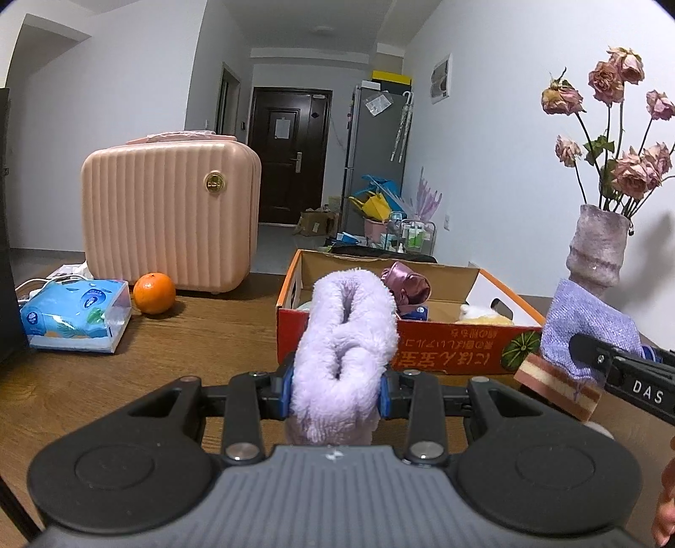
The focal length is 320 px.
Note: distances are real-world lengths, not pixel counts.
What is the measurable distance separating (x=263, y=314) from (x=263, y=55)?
4577 mm

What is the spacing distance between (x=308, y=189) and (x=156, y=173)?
4384mm

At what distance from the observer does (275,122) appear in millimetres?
4163

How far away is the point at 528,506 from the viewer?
0.037 metres

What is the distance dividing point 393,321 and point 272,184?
185.17 inches

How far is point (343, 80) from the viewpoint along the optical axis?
394.3cm

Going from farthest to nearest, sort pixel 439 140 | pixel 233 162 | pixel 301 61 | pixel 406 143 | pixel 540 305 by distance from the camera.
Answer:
pixel 301 61
pixel 406 143
pixel 439 140
pixel 540 305
pixel 233 162

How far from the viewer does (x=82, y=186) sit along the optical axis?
36.8 centimetres

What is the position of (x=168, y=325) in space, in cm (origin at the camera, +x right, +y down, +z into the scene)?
(-21.9, 5.6, 37.2)

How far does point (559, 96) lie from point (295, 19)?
364.9 cm

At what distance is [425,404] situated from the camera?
0.082 m

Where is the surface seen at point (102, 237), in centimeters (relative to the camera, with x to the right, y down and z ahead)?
(-37.6, -7.1, 40.3)

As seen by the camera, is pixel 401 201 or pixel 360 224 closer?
pixel 401 201

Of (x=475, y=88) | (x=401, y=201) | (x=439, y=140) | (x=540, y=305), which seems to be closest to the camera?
(x=540, y=305)

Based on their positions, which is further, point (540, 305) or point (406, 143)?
point (406, 143)

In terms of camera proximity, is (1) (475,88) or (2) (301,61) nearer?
(1) (475,88)

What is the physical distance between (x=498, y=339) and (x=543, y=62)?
120.7 cm

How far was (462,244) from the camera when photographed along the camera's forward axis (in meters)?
1.620

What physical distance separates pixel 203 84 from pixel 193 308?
112.04 inches

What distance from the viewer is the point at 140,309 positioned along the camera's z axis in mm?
373

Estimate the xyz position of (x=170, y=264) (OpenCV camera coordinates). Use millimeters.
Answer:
(-250, -27, 432)

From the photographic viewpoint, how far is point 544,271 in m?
0.936

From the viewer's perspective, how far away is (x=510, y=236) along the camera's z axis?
1164 millimetres
